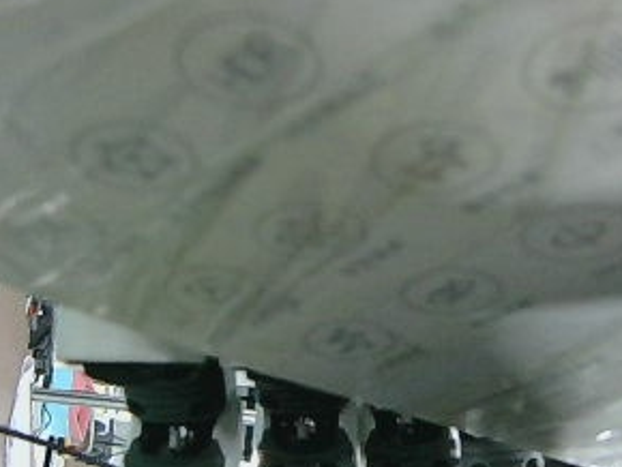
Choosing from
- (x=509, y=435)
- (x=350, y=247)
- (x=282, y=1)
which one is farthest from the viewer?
(x=509, y=435)

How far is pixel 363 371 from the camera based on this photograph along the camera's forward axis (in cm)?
10.5

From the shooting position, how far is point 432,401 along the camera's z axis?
111mm

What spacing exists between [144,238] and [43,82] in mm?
19

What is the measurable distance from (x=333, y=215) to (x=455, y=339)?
0.023 meters

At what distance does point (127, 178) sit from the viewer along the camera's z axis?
0.266 ft

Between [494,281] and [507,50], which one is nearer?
[507,50]

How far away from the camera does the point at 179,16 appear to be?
69 mm

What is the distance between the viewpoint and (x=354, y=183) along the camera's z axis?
8.2cm

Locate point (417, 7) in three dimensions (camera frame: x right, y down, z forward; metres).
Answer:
(0.007, -0.016, 0.069)

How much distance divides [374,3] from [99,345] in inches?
2.10

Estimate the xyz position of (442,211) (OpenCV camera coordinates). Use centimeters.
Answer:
(1.1, -0.2, 8.5)

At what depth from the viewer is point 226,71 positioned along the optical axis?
0.073m

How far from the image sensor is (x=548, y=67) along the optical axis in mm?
73

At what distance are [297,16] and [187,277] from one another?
3.1cm

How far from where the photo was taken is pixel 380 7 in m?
0.069

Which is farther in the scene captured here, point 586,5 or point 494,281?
point 494,281

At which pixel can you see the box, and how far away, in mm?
[434,48], 71 mm
